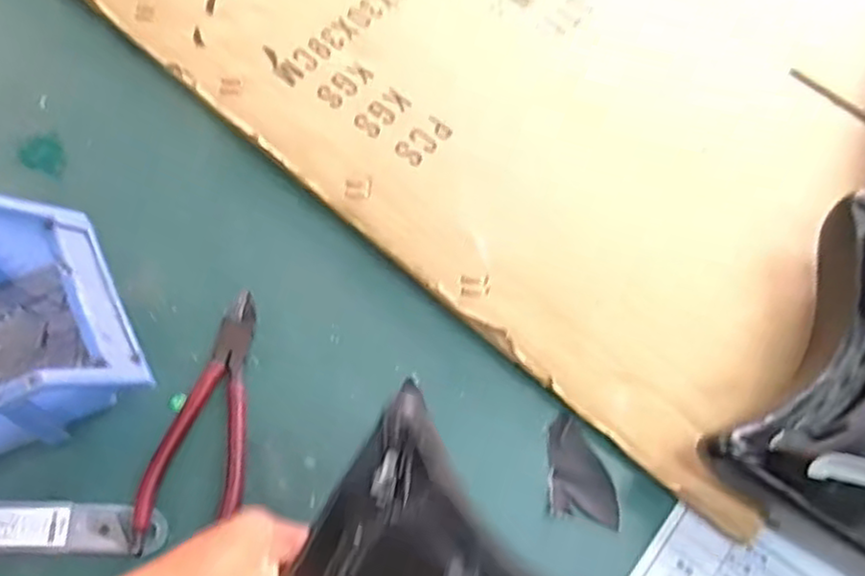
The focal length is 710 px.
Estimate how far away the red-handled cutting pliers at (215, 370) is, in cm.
39.3
